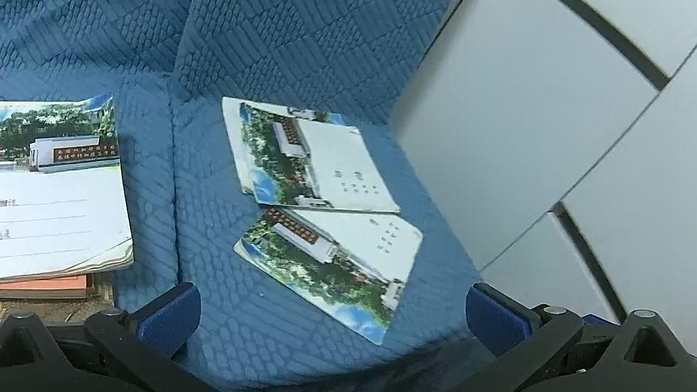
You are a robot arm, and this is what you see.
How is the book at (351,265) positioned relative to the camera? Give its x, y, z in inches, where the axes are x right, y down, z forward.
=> [0.7, 3.6, 18.3]
